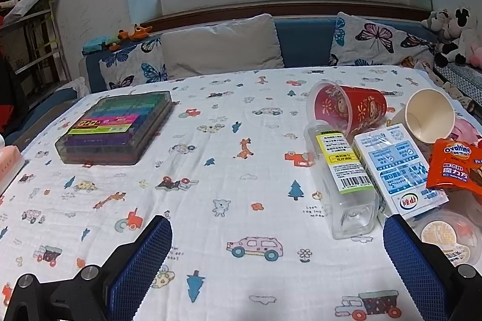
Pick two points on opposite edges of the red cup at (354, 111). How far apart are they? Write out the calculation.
Actual size ≈ 12.4 cm
Endpoints: (307, 103), (383, 117)
Size in the image = √((383 − 307)² + (117 − 103)²) = 77 px
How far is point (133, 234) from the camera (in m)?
0.255
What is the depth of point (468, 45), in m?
1.066
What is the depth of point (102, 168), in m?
0.369
